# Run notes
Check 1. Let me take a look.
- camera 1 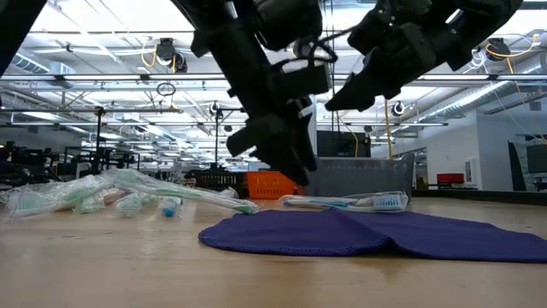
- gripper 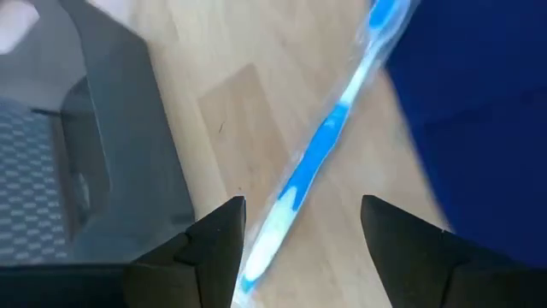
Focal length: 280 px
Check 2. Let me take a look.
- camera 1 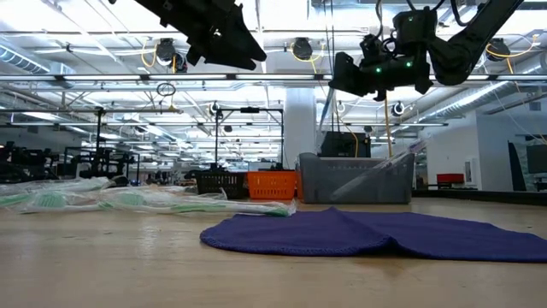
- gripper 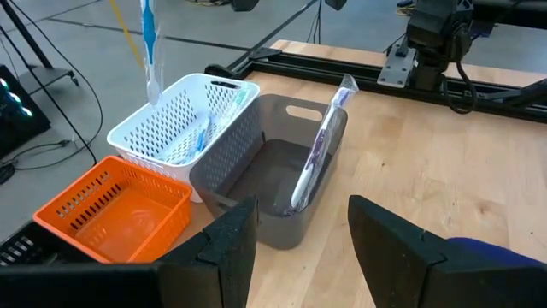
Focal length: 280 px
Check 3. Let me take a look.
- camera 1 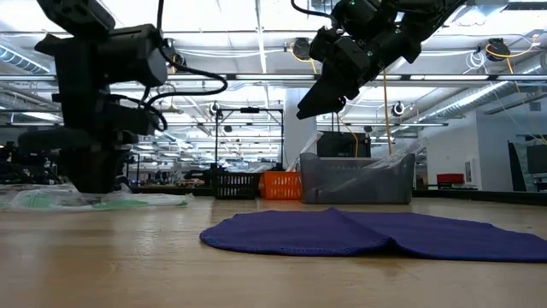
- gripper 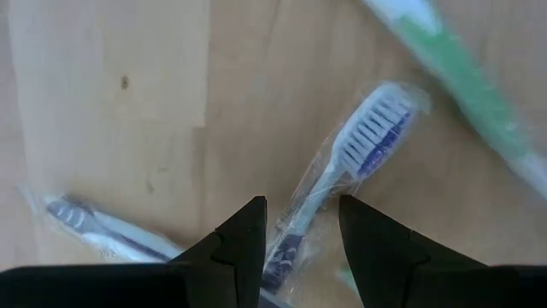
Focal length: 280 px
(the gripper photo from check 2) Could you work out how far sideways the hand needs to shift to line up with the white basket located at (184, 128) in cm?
The left-right offset of the white basket located at (184, 128) with respect to the end effector is 16.9 centimeters to the left.
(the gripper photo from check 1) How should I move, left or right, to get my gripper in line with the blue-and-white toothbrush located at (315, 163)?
To line up with the blue-and-white toothbrush located at (315, 163), the gripper must shift right.
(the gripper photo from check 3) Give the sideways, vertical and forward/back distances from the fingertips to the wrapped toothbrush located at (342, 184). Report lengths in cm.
In the tool frame, the wrapped toothbrush located at (342, 184) is offset from the fingertips by 1.5 centimeters to the right, 1.0 centimeters up and 0.1 centimeters back.
